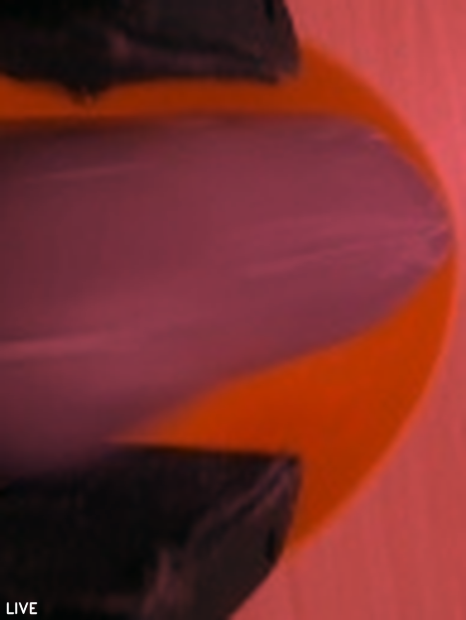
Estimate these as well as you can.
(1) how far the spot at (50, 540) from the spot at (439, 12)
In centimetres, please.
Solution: 20.3 centimeters
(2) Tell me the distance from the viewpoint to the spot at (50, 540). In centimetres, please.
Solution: 8.5 centimeters
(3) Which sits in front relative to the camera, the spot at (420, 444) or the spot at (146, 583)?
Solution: the spot at (146, 583)
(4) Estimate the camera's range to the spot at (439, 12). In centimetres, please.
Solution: 25.3 centimeters
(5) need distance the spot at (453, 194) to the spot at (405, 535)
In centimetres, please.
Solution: 8.3 centimeters
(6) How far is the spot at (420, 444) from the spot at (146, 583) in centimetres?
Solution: 18.1 centimeters
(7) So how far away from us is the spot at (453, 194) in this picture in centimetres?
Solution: 25.8 centimeters
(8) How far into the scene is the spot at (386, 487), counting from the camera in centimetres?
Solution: 24.4 centimeters
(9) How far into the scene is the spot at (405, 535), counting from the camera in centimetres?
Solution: 24.9 centimeters
